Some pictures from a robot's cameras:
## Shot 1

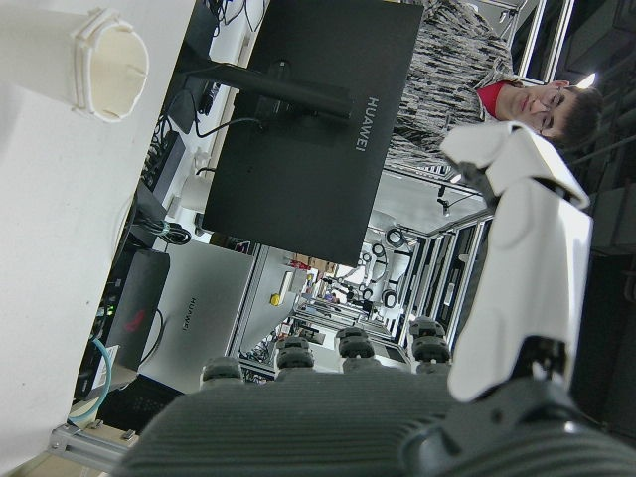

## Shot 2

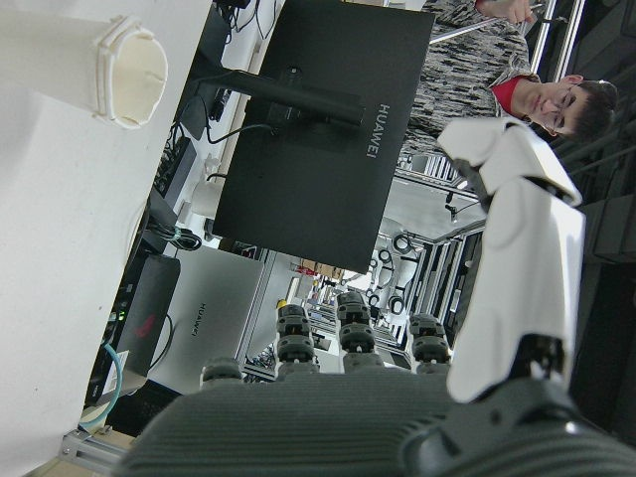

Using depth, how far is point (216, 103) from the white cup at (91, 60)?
About 0.694 m.
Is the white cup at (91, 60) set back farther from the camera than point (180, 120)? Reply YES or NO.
NO.
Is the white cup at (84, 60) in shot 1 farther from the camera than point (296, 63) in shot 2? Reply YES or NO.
NO.
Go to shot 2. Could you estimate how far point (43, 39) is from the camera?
About 0.324 m.
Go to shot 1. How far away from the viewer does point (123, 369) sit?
About 0.866 m.
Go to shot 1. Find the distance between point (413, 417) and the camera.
About 0.106 m.
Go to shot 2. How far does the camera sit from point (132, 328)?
About 0.804 m.
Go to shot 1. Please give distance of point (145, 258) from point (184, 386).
About 0.316 m.
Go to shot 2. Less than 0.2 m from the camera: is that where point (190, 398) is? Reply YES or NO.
YES.
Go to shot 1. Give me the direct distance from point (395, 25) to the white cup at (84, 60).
About 0.724 m.
